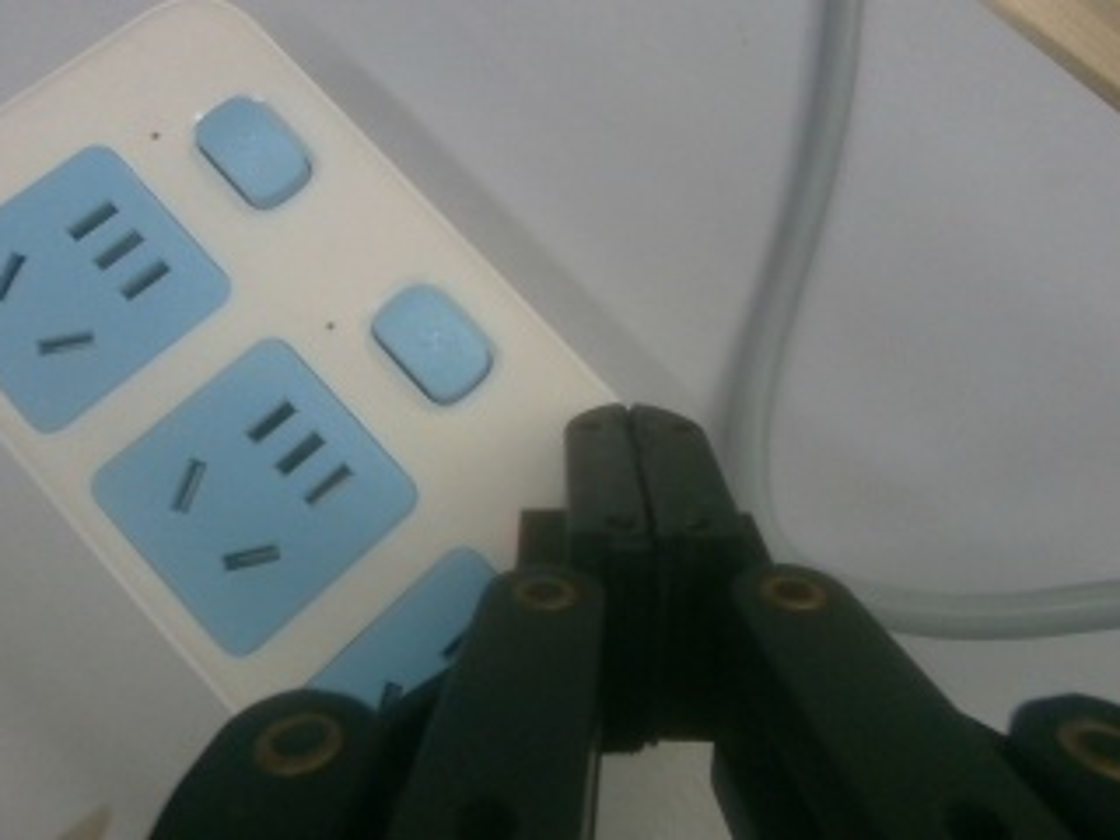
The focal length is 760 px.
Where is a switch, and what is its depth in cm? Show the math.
Pixel: (432, 344)
Endpoints: (391, 298), (477, 384)
Size in pixels = √((477 - 391)² + (384 - 298)²) = 122 px
Actual size ≈ 1.9 cm
Depth = focal length × actual size / size in pixels = 760 × 1.9 / 122 = 11.8 cm
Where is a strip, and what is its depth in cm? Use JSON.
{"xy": [222, 404], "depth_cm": 11.1}
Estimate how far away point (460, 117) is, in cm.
15.7
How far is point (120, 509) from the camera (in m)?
0.107
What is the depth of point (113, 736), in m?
0.127
